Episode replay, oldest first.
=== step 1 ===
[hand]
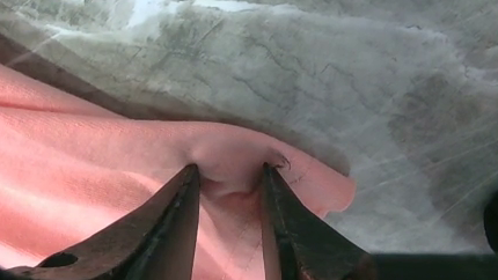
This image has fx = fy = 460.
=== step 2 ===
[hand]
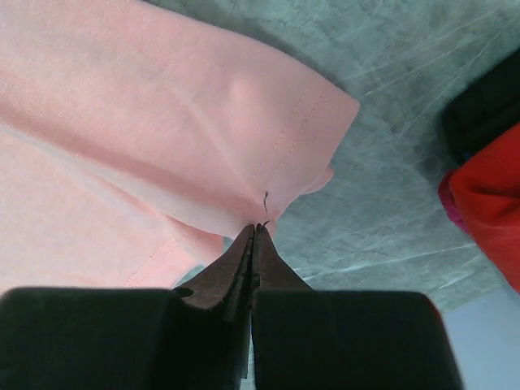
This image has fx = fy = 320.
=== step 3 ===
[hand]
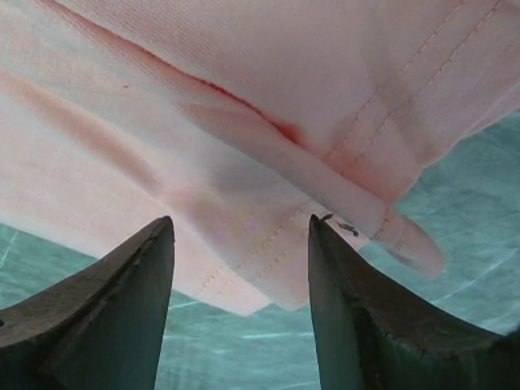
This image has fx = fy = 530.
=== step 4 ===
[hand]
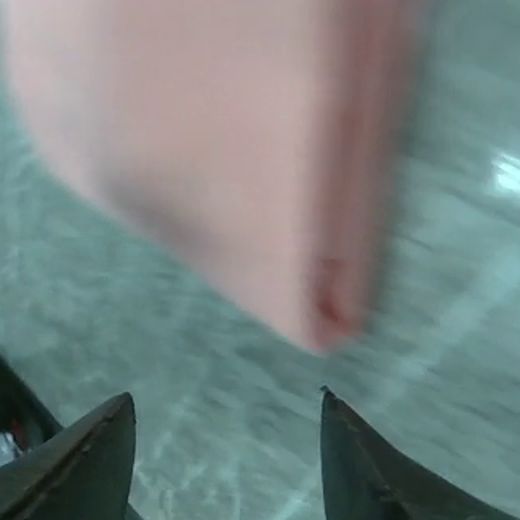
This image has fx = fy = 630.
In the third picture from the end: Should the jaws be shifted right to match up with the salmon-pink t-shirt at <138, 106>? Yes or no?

No.

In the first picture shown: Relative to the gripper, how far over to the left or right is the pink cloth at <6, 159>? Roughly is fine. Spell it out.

Left three inches.

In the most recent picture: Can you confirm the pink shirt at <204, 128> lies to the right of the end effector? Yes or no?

No.

